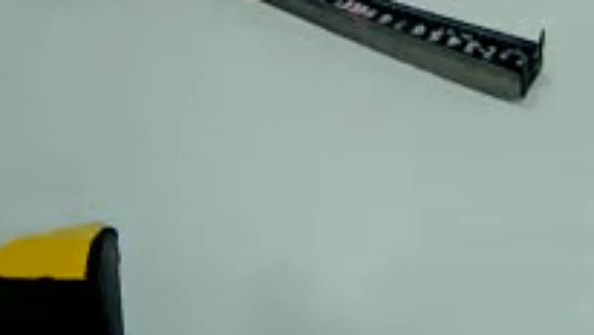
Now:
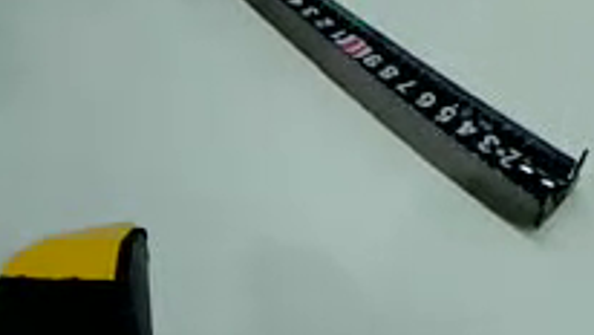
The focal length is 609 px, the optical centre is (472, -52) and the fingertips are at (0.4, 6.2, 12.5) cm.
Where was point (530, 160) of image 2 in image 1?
[504, 50]
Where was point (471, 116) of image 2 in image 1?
[454, 33]
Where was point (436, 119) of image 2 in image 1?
[430, 41]
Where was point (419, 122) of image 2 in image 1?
[417, 46]
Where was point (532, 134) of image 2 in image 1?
[500, 33]
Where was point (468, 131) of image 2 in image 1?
[455, 43]
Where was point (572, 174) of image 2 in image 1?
[537, 53]
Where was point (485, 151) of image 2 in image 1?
[471, 53]
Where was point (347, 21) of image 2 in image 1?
out of view
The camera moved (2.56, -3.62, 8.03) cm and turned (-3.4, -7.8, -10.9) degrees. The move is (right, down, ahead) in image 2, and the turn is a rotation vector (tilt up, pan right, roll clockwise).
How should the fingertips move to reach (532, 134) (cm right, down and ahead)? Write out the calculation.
In image 1: (500, 33)
Lens distortion: small
Without the rotation = (500, 33) rotated by (3.4, 7.8, 10.9) degrees = (570, 9)
Disparity in y = 9 - 134 = -125 px
Pixels from centre = 9 - (-52) = 61 px
Depth = (focal length · move down - pixels from centre · move ahead) / disparity = (609 · (-3.62) - 61 · 8.03) / (-125) = (-2204.58 - 489.83) / (-125) = -2694.41 / (-125) = 21.6 cm
Right of the camera ≈ 2.2 cm
Down from the camera ≈ 6.8 cm
From the fingertips = (right, down, depth) - fingertips = (2.2, 6.8, 21.6) - (0.4, 6.2, 12.5) = (1.8, 0.6, 9.1) cm
Would the fingertips close on that exact spot? no
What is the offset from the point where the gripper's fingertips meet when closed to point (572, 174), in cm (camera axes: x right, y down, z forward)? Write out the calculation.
In image 1: (537, 53)
Lens distortion: too large to triangulate
Estimated depth ≈ 19.7 cm
Right of the camera ≈ 3.4 cm
Down from the camera ≈ 7.8 cm
From the fingertips = (right, down, depth) - fingertips = (3.4, 7.8, 19.7) - (0.4, 6.2, 12.5) = (3.0, 1.6, 7.2) cm
Would the fingertips close on that exact spot? no
